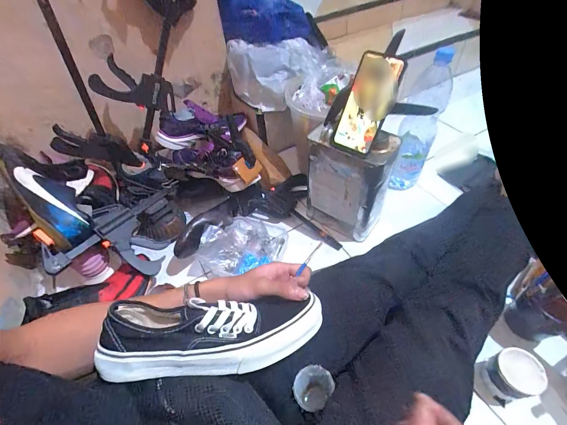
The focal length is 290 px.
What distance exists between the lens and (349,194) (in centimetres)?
61.0

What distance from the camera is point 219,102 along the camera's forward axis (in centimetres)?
97.7

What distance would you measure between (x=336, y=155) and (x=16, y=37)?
65.3 cm

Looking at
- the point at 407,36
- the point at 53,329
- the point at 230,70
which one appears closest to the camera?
the point at 53,329

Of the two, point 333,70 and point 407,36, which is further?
point 407,36

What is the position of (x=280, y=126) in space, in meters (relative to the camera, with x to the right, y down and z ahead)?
(-0.009, -0.257, 0.886)

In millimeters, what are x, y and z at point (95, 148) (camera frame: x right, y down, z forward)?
(-453, -155, 711)

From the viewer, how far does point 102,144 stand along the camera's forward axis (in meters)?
0.707

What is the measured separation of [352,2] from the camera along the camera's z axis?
1.593 meters

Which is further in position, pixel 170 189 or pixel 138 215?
pixel 170 189

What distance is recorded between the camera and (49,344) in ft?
1.150

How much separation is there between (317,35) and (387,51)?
0.826 meters

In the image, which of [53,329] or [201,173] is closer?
[53,329]

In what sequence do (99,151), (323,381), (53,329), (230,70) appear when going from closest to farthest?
(53,329) → (323,381) → (99,151) → (230,70)

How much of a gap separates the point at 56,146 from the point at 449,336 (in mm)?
876

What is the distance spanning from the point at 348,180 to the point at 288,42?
480 millimetres

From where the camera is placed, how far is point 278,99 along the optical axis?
0.813m

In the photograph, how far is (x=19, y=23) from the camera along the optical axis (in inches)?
21.65

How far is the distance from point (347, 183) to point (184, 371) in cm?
43.0

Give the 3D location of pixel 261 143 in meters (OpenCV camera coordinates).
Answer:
(-0.064, -0.197, 0.848)

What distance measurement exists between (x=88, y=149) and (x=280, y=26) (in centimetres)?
61.3

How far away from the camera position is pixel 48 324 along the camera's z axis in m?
0.359

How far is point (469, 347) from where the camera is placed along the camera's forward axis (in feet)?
1.294
